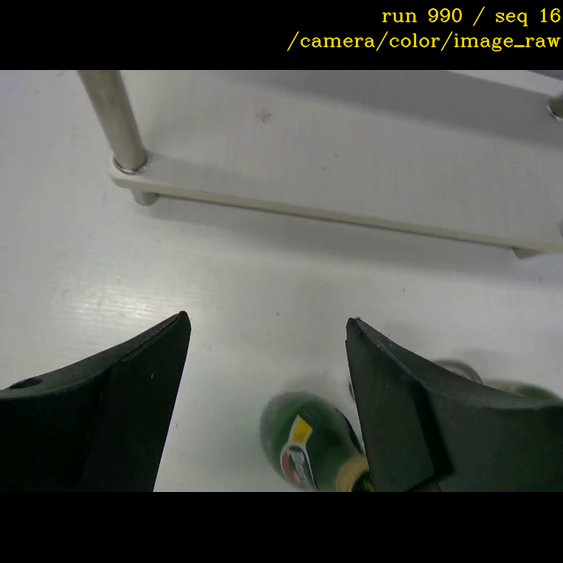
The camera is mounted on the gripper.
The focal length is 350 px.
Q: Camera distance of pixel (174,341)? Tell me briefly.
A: 13.1 centimeters from the camera.
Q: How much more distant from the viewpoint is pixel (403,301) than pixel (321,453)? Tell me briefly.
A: 18.9 centimeters, approximately.
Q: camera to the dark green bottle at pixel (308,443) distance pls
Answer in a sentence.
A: The depth is 21.6 centimeters.
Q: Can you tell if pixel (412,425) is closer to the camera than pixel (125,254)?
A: yes
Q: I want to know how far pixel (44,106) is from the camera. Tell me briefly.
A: Around 36.0 centimeters.
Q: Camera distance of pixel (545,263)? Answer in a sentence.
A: Pixel (545,263) sits about 44.2 centimeters away.
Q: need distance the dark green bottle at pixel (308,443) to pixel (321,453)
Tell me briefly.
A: roughly 1.5 centimeters
